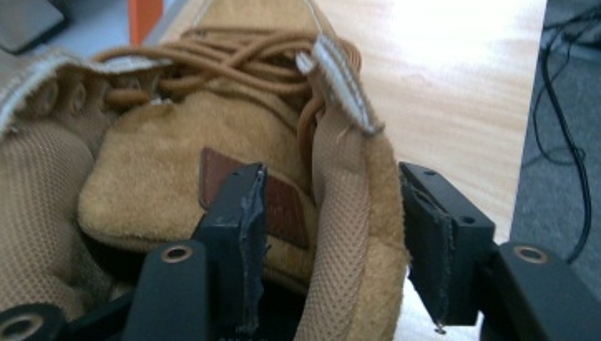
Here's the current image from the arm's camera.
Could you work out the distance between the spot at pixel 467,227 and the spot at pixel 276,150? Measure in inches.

3.8 in

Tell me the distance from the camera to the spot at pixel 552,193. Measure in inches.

35.3 in

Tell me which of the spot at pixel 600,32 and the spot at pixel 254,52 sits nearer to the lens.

the spot at pixel 254,52

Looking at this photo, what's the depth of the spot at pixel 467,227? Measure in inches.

2.8 in

